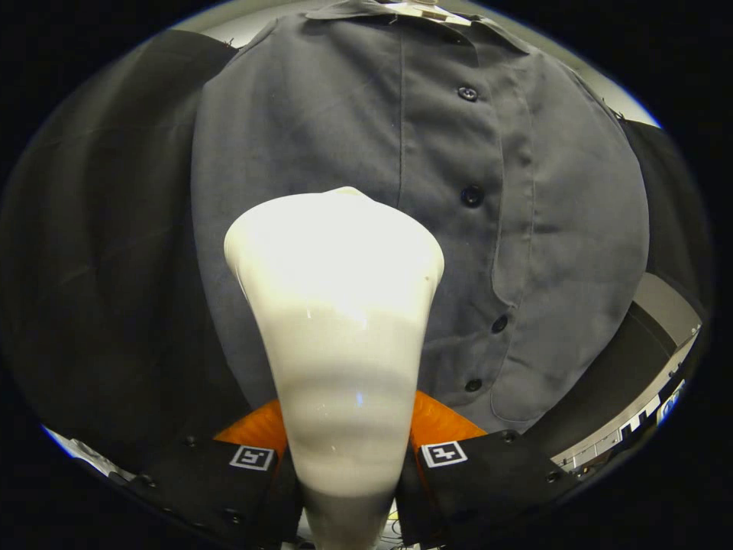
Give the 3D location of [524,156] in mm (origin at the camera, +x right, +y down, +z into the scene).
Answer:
(142, -120, 156)

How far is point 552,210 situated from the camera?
17.1cm

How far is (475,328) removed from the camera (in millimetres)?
199

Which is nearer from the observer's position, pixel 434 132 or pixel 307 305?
pixel 307 305

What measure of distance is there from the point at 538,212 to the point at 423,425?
0.209m

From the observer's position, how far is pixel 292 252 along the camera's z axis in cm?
8.4

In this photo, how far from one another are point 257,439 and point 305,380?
0.144ft

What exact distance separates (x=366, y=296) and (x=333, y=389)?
38 mm

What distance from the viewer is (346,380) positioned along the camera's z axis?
0.073 m

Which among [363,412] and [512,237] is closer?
[363,412]

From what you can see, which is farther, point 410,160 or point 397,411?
point 410,160

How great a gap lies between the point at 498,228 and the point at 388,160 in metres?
0.106

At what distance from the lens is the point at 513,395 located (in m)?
0.208

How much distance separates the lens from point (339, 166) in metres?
0.158

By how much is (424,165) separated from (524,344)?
0.221m

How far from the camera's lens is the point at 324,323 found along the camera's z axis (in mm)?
78

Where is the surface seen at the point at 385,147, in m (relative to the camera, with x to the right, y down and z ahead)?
(0.016, -0.107, 0.156)

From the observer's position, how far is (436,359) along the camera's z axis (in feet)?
0.680

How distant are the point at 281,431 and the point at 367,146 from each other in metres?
0.202

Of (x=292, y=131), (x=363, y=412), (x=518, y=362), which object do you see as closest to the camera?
(x=363, y=412)

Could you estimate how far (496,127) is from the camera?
148 millimetres

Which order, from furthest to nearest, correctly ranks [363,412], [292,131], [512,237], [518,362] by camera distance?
[518,362]
[512,237]
[292,131]
[363,412]

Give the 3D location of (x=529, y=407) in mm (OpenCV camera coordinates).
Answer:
(198, 177, 197)
